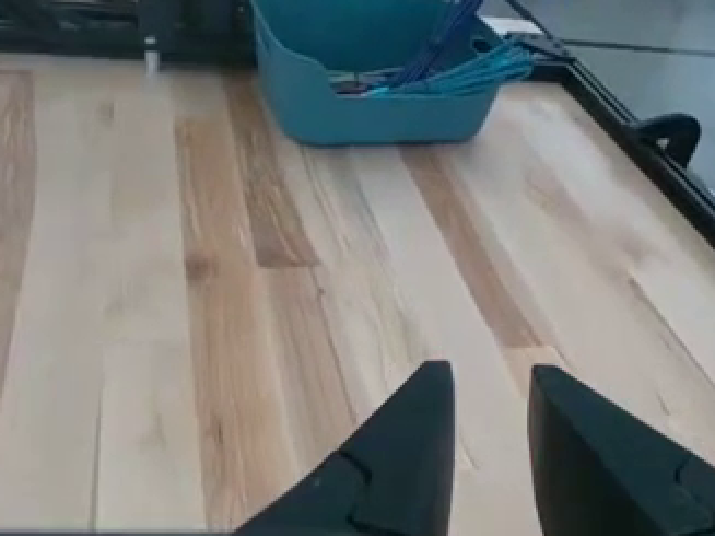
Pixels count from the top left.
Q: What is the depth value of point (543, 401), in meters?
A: 0.092 meters from the camera.
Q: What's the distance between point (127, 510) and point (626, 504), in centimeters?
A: It comes to 28.4 centimeters.
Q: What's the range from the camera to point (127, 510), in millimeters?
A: Depth: 309 millimeters.
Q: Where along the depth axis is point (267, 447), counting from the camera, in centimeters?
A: Depth: 34.3 centimeters.
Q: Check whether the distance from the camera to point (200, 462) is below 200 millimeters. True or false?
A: False
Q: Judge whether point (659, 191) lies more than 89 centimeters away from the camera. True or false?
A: False
